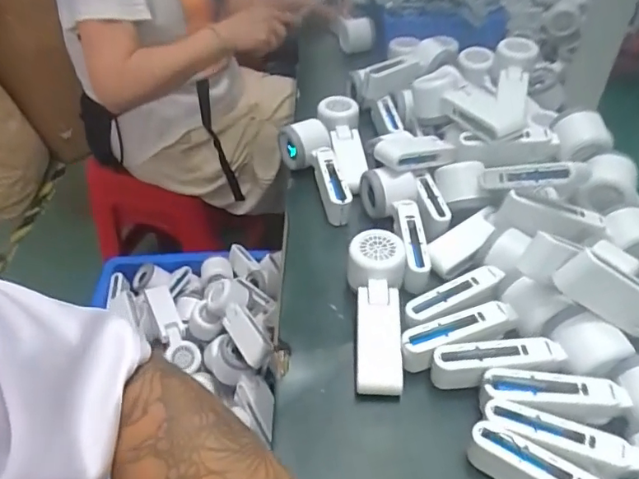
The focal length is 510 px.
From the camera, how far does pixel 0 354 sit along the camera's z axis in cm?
25.2

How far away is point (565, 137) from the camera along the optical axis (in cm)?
59.3

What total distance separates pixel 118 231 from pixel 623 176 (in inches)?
45.19

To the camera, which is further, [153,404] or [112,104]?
[112,104]

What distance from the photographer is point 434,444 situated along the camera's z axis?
421mm

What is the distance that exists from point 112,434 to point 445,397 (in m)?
0.282

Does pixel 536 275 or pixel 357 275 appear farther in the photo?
pixel 357 275

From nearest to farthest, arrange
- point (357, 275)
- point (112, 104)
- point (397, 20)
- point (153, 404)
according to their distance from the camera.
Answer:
1. point (153, 404)
2. point (357, 275)
3. point (397, 20)
4. point (112, 104)

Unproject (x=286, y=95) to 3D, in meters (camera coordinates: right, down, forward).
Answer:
(-0.073, -0.314, 1.120)

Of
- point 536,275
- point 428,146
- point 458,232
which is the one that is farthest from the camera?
point 428,146

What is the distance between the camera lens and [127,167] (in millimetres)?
1070

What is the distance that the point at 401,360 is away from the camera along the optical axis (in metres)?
0.445

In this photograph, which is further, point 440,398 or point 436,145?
point 436,145

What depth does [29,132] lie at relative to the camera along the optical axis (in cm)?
172.4

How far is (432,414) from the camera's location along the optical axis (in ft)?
1.453

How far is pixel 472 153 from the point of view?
0.594 metres

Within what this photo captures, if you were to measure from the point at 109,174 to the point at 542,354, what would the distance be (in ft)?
3.180

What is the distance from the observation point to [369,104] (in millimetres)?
767

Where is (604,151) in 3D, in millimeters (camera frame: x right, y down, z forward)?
(331, -103, 597)

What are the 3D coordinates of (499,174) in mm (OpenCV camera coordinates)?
(193, -70, 550)

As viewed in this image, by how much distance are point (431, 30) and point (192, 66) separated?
0.438m

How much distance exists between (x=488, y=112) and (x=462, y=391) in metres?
0.381

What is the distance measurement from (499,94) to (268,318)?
47.1 cm
